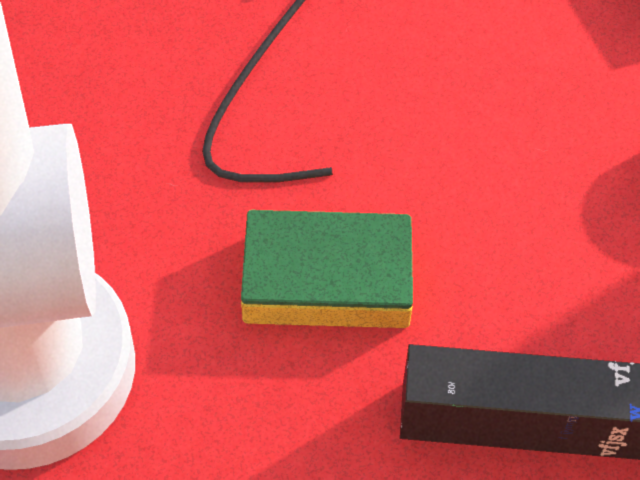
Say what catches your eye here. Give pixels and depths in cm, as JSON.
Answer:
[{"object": "sponge", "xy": [327, 269], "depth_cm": 78.0}]

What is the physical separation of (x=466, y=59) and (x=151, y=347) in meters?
0.324

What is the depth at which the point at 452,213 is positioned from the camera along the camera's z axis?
843 millimetres

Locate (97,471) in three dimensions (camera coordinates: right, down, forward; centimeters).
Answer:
(-13.1, 13.6, 73.5)

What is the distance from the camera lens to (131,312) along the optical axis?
2.612ft

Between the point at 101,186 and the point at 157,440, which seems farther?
the point at 101,186

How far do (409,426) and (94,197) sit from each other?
0.272 m

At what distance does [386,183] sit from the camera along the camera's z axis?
85.7cm

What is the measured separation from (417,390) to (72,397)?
0.199 meters

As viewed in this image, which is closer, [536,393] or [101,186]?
[536,393]

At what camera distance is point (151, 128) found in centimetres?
88.1

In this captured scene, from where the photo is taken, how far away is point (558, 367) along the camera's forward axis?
72.1cm

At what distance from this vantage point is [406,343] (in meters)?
0.786

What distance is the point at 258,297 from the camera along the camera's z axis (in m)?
0.768

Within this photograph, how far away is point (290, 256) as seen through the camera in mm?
786

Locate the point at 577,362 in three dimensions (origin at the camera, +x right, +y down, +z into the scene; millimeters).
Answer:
(149, 71, 723)

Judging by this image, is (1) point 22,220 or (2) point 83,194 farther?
(2) point 83,194

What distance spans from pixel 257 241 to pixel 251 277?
2.7 cm
